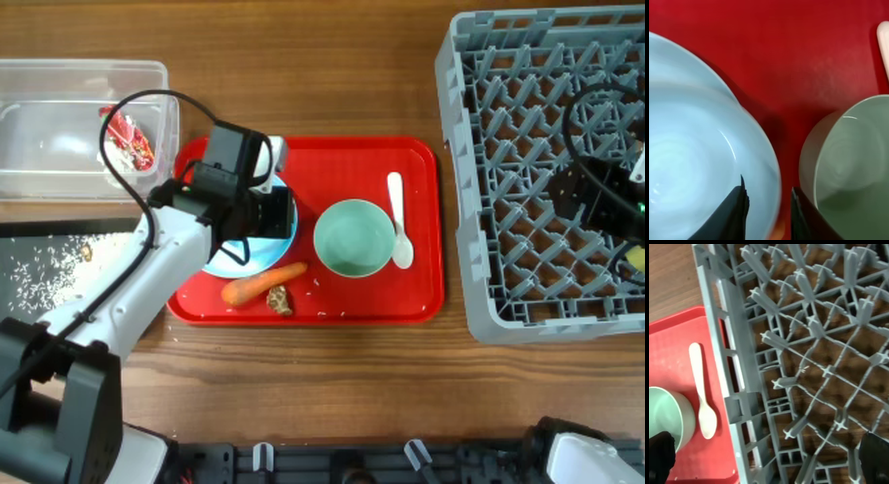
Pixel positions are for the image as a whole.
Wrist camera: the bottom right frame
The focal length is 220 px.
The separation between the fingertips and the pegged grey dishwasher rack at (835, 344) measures 22.9 cm.
